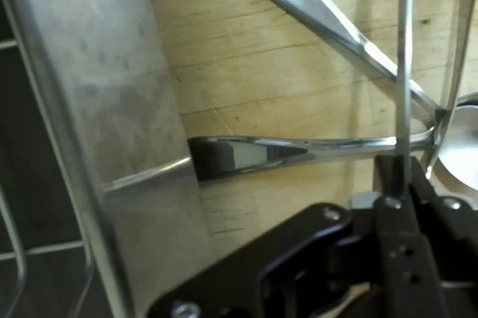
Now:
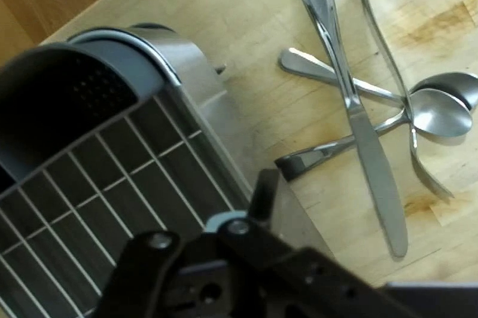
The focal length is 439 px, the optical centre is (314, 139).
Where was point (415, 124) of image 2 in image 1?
[442, 158]
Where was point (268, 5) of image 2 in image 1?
out of view
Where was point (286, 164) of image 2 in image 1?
[206, 151]
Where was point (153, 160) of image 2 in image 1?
out of view
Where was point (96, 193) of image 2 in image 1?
out of view
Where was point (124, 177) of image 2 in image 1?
out of view
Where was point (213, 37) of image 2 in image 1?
out of view
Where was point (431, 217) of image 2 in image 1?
hidden
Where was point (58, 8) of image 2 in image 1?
out of view
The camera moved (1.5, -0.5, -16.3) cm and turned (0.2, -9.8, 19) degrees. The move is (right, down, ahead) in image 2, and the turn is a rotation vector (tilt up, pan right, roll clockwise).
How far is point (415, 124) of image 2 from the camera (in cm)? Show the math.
Same point in image 1: (442, 158)
Lens distortion: small
With the camera's turn undone = (442, 158) rotated by (-0.2, 9.8, -19) degrees = (527, 102)
Disparity in x = 527 - 415 = 112 px
Pixels from centre = 527 - 314 = 213 px
Depth = (focal length * move right - pixels from centre * move ahead) / disparity = (439 * 1.5 - 213 * (-16.3)) / 112 = (658.5 - (-3471.9)) / 112 = 4130.4 / 112 = 36.9 cm
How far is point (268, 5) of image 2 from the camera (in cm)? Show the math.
Same point in image 1: out of view, so can't triangulate
Estimated depth: about 36.2 cm
